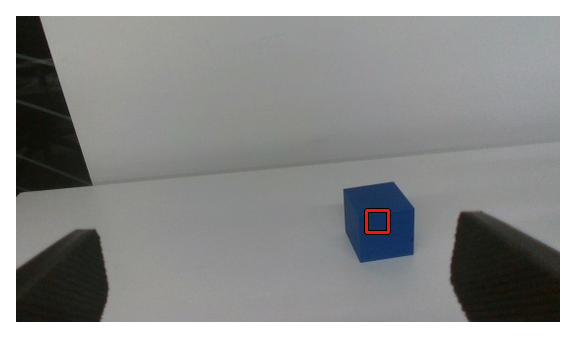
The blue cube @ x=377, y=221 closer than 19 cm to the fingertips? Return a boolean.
False
